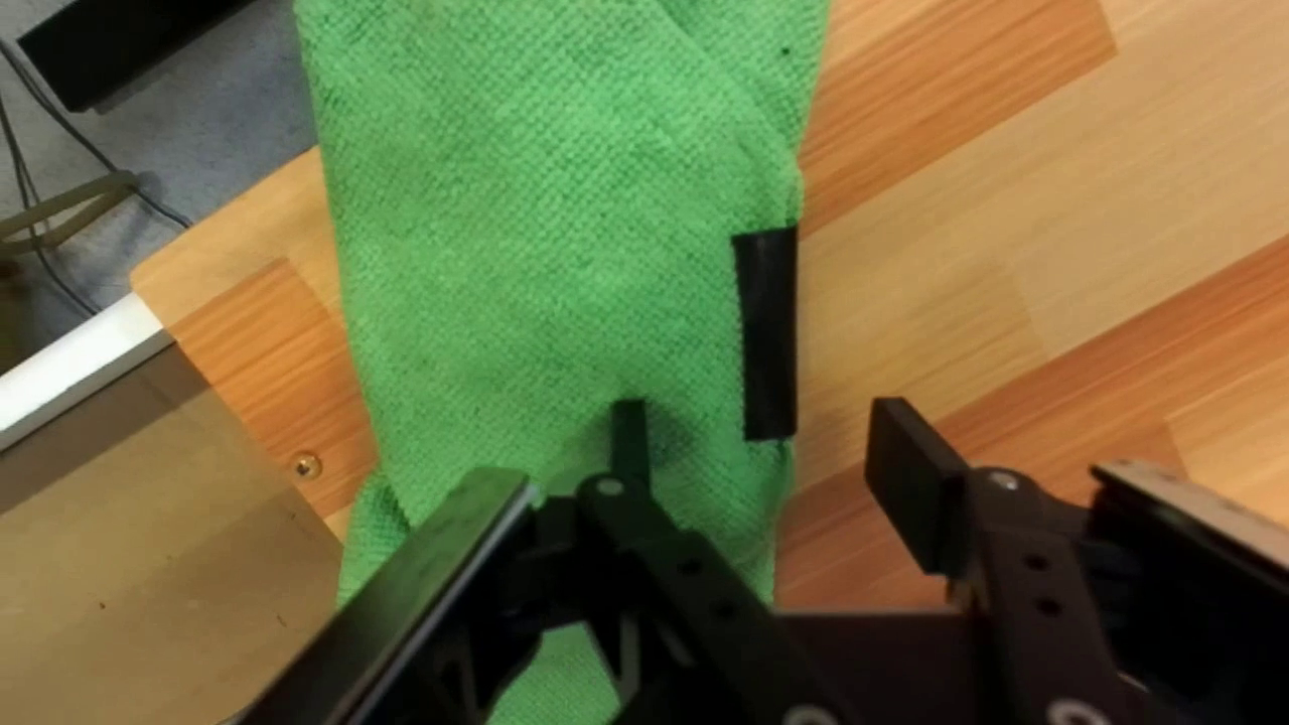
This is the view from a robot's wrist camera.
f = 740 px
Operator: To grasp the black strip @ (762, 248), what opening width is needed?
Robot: 12 millimeters
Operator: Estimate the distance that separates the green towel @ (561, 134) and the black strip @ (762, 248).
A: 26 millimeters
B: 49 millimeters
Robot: B
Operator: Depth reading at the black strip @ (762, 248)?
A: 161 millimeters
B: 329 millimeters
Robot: A
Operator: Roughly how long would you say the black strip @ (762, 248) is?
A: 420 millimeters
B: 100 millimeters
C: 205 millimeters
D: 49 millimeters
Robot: D
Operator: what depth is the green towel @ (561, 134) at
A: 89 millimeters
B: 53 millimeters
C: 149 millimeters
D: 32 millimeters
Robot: C
